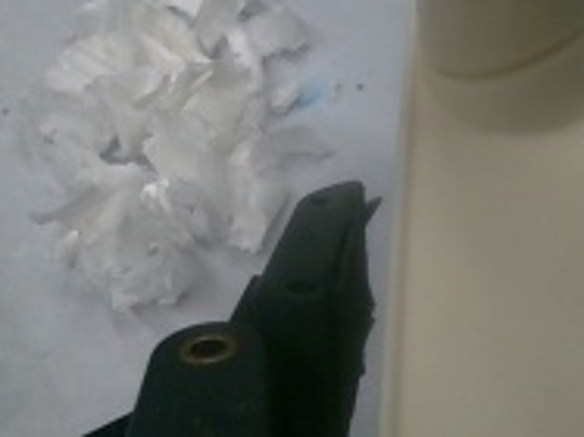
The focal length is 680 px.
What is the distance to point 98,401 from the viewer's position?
0.553ft

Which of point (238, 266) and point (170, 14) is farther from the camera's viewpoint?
point (170, 14)

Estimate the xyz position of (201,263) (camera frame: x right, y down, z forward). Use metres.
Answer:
(-0.023, 0.012, 0.185)

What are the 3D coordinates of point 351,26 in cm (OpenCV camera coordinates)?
(2.1, -6.5, 23.1)

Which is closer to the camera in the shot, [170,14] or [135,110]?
[135,110]

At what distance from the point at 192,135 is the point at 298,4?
77 mm

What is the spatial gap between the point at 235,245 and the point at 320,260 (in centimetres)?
10.2

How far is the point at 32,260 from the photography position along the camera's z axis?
0.199m

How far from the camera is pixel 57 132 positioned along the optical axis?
0.728 ft

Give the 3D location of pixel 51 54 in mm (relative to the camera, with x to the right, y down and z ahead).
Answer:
(-82, -57, 256)

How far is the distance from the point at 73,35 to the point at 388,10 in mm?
114

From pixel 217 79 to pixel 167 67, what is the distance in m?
0.020

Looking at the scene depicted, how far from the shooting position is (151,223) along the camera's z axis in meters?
0.192

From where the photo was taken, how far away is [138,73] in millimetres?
208

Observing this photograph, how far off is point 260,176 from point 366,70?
0.051 meters

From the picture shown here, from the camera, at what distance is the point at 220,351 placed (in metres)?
0.073

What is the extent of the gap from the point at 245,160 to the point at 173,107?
0.082 feet

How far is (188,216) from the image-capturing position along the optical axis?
0.636ft

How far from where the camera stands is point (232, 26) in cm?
22.6

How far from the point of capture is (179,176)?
7.91 inches
